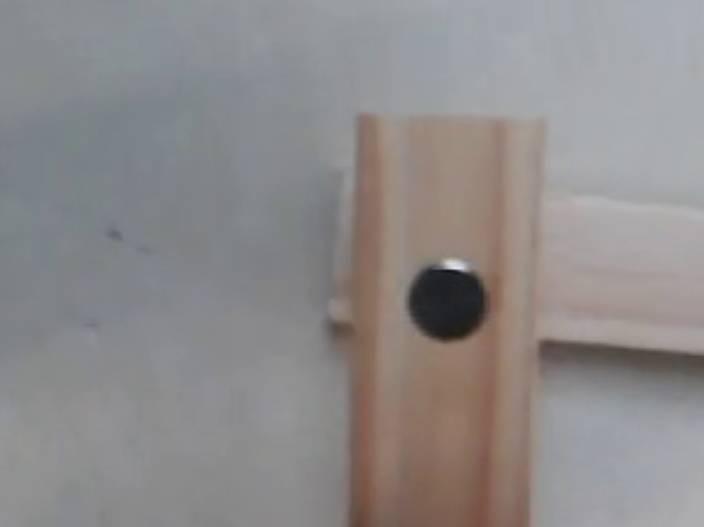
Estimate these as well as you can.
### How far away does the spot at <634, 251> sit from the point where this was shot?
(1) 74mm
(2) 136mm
2

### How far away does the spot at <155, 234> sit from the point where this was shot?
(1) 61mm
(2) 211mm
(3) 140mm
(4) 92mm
3

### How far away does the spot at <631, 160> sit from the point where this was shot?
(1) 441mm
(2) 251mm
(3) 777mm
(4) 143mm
4

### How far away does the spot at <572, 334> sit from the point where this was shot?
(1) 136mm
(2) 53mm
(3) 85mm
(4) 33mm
1

